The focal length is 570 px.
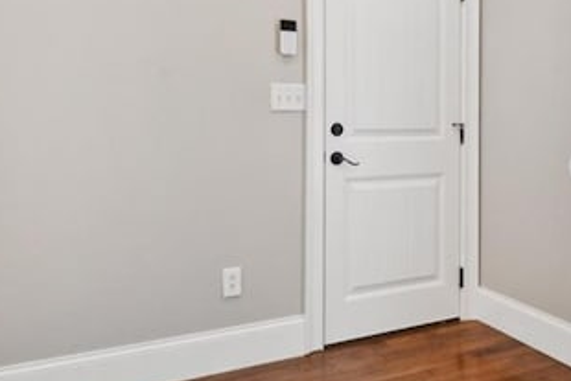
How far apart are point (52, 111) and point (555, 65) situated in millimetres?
2145

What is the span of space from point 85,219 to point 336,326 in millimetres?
1239

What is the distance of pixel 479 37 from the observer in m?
2.93

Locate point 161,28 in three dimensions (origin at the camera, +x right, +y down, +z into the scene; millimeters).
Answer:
(-499, -675, 2412)

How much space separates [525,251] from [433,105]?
0.88 metres

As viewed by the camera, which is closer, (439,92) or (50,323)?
(50,323)

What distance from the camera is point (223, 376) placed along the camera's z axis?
2588 millimetres

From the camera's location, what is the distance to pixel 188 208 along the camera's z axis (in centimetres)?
253

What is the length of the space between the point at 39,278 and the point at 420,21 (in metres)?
2.06

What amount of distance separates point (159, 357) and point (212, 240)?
1.71ft

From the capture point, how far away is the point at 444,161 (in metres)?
2.95

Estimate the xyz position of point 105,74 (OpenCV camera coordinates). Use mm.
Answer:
(-697, -469, 2372)

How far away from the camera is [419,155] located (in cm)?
289

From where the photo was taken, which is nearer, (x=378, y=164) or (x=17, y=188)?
(x=17, y=188)

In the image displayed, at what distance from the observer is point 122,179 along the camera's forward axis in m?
2.43

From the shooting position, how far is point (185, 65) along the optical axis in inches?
96.9

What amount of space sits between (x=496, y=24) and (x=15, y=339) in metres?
2.57

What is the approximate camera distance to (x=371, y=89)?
2.76 meters

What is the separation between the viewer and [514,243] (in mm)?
2786

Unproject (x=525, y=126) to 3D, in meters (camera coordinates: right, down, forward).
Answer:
(1.19, -0.32, 2.66)
